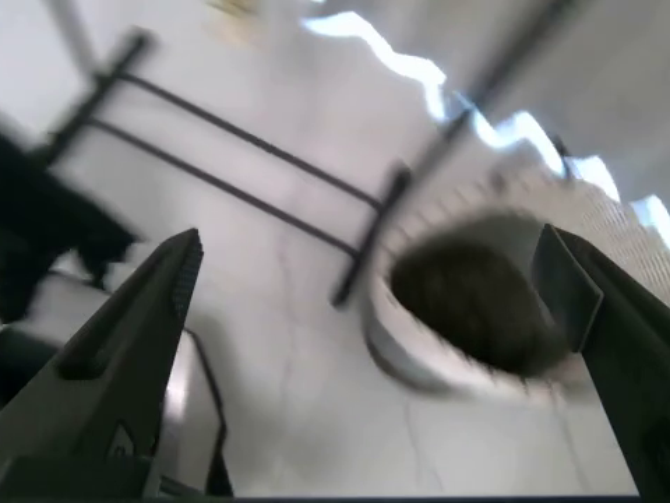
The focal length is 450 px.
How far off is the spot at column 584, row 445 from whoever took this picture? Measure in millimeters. The spot at column 584, row 445 sits about 1075 mm away.
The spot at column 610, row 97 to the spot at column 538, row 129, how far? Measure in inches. That's roughly 7.6 in.
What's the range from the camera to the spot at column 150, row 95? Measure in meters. About 1.071 m.
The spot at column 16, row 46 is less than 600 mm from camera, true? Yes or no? no
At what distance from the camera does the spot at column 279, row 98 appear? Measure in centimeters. 114.7 cm, roughly.
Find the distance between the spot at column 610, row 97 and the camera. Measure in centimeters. The camera is 120.5 cm from the spot at column 610, row 97.
